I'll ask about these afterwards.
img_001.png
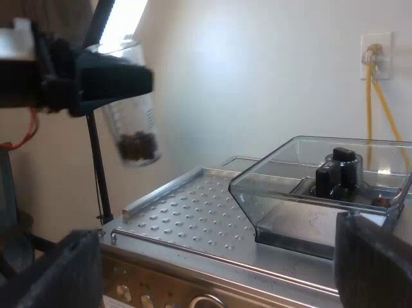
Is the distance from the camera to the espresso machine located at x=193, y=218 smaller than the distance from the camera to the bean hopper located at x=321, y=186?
no
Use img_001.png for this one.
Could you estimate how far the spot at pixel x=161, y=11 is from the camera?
Roughly 1.396m from the viewpoint.
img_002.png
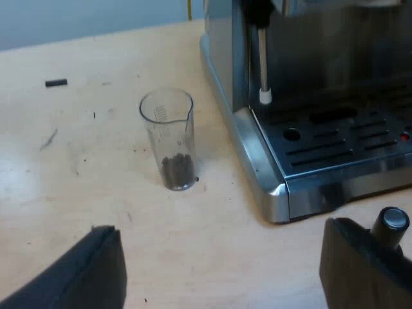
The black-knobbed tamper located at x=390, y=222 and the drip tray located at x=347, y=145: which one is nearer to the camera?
It looks like the black-knobbed tamper is nearer.
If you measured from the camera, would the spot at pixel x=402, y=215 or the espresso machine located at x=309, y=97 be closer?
The spot at pixel x=402, y=215, by the look of it.
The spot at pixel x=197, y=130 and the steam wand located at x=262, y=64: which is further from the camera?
The spot at pixel x=197, y=130.
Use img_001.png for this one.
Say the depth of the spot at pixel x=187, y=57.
Depth: 1.387m.
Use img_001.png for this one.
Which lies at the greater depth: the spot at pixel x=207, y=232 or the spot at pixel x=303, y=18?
The spot at pixel x=303, y=18, by depth.
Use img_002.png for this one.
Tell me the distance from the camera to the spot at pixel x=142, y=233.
Around 0.411m.
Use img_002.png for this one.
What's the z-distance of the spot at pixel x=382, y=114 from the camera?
I'd say 0.433m.
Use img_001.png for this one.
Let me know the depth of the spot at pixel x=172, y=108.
1.493m from the camera.
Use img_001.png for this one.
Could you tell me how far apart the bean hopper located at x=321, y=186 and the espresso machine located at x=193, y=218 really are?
About 0.139m.
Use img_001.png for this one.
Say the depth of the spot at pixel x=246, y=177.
The depth is 0.356m.
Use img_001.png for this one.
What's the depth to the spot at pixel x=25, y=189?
Roughly 2.394m from the viewpoint.
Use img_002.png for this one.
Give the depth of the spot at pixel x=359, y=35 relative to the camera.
I'd estimate 0.415m.
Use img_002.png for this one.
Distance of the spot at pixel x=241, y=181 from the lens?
0.451m.
